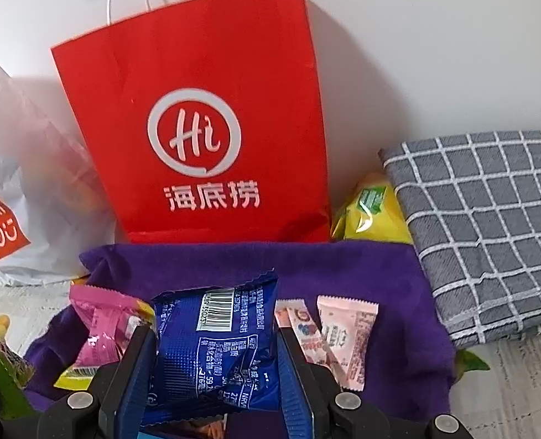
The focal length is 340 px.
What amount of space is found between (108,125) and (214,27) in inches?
5.27

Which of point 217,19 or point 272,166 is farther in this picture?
point 272,166

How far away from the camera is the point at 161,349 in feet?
0.356

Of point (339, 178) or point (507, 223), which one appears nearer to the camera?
point (507, 223)

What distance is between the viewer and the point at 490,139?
1.133ft

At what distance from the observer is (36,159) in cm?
29.6

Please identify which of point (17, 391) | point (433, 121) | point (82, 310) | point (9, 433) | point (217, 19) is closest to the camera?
point (9, 433)

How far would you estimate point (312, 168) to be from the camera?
0.994 ft

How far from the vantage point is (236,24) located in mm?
234

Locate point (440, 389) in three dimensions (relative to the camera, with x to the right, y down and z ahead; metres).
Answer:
(0.122, 0.111, 0.194)

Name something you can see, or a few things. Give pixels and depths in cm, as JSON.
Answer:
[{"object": "blue packet", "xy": [216, 343], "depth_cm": 10.9}, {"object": "purple cloth", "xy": [374, 294], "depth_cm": 30.1}]

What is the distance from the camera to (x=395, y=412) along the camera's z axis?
0.211m

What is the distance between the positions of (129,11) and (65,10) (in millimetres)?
88

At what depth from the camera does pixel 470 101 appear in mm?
355

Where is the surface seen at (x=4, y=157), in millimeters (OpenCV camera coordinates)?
(-264, -71, 263)

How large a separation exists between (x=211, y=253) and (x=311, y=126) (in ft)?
0.542

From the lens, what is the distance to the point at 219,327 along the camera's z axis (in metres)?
0.115

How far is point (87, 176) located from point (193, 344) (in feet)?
1.077
